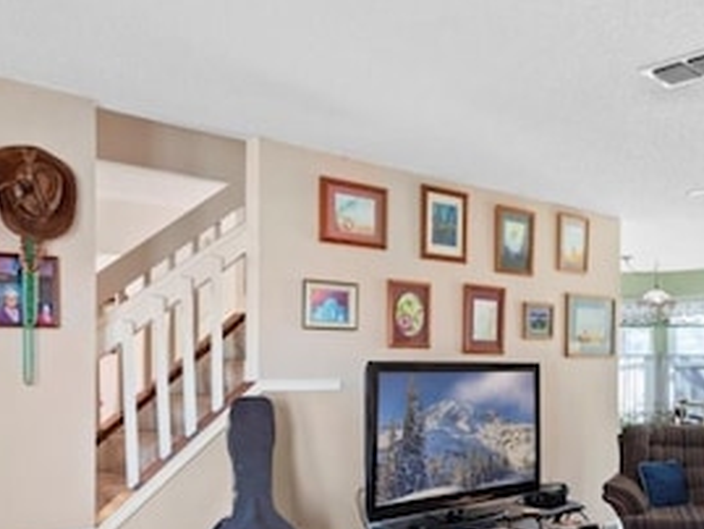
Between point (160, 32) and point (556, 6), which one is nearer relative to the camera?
point (556, 6)

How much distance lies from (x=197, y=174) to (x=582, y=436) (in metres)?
2.94

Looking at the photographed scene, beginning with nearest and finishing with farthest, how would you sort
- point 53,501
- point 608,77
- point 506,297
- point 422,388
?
point 608,77 < point 53,501 < point 422,388 < point 506,297

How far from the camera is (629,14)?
235 centimetres

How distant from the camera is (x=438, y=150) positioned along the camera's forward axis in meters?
4.01

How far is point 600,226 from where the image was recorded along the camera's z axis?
5405 millimetres

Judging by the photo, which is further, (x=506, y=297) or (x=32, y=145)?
(x=506, y=297)

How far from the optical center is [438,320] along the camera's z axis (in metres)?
4.51

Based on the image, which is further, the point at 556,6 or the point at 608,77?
the point at 608,77

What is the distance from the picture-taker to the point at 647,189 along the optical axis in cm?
456

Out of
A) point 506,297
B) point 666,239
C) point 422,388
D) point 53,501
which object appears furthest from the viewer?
point 666,239

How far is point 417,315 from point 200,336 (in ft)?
4.00

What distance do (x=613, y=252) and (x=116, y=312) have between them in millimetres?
3381

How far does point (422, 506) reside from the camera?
399cm

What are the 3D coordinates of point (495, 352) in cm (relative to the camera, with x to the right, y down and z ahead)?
(89, 54, 473)

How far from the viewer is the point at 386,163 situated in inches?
171

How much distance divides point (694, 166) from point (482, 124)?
1.31 m

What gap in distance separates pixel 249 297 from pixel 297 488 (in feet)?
3.15

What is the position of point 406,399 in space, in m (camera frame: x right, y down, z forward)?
(0.29, 0.70, 4.02)

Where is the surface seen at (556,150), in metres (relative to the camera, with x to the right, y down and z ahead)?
(1.02, -0.57, 3.85)

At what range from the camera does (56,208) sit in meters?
3.48

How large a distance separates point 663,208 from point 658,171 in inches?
40.5

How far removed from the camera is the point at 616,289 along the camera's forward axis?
545cm
